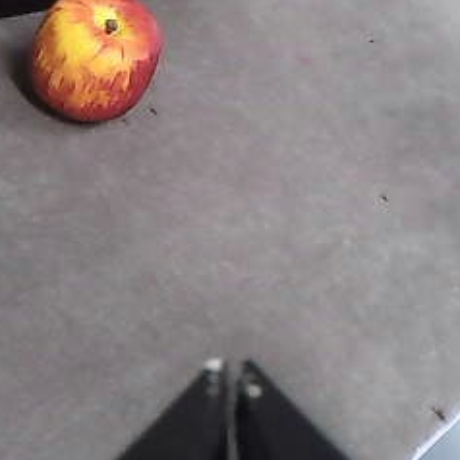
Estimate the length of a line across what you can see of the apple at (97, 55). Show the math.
Real size ~ 6.6 cm
Opposite edges: (39, 27), (150, 82)
Size in the image = sqrt((150 - 39)**2 + (82 - 27)**2) = 124 px
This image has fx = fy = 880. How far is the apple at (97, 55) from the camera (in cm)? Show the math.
Depth = focal length * real size / size in the image = 880 * 6.6 / 124 = 46.8 cm
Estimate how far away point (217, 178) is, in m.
0.533
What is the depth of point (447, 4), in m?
0.821
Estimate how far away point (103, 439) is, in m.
0.388
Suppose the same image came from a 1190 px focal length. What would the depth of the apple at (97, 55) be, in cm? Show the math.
Depth = focal length * real size / size in the image = 1190 * 6.6 / 124 = 63.3 cm
